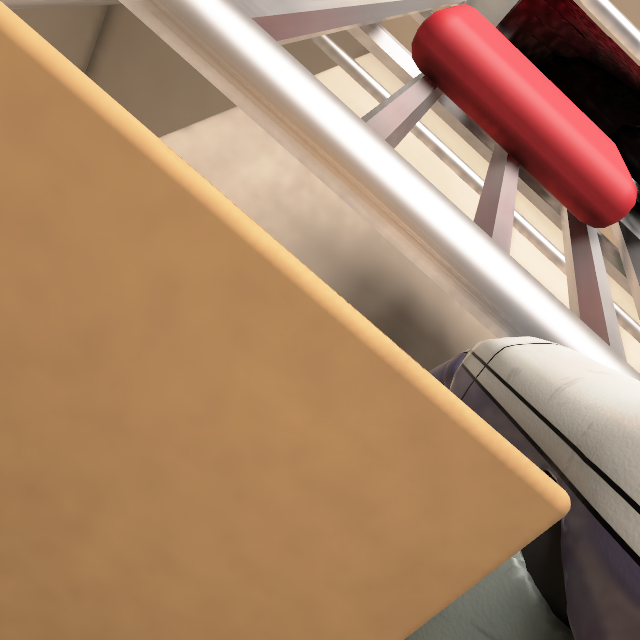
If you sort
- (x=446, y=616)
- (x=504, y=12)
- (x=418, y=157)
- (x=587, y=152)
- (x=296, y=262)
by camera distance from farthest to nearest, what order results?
(x=418, y=157) > (x=504, y=12) > (x=587, y=152) > (x=446, y=616) > (x=296, y=262)

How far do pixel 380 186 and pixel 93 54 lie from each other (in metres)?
1.608

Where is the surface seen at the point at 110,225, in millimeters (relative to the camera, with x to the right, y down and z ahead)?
(-17, -8, 44)

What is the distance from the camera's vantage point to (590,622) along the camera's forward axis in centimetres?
6.0

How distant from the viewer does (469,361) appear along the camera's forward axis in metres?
0.123

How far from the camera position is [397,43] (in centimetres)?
33.2

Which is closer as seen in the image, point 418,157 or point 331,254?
point 331,254

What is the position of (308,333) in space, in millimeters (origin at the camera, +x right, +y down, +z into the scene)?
(-1, 1, 44)

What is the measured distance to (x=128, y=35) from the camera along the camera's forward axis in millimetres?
1396

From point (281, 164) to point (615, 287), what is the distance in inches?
36.47

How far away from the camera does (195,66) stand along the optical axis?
0.162 metres

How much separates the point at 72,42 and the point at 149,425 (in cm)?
162.2

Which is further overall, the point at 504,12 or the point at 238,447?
the point at 504,12

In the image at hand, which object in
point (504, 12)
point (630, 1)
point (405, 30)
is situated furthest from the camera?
point (405, 30)

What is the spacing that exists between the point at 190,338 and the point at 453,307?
647mm

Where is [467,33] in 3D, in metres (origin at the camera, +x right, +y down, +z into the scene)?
(0.064, -0.123, 0.226)

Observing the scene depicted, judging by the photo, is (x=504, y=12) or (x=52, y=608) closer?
(x=52, y=608)

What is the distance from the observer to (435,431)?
4.5 centimetres

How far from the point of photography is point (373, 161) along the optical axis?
0.159 metres

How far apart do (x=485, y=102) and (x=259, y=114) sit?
121 millimetres

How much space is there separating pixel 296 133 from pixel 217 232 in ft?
0.416

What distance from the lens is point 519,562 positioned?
7.2cm

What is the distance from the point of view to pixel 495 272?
0.164 meters
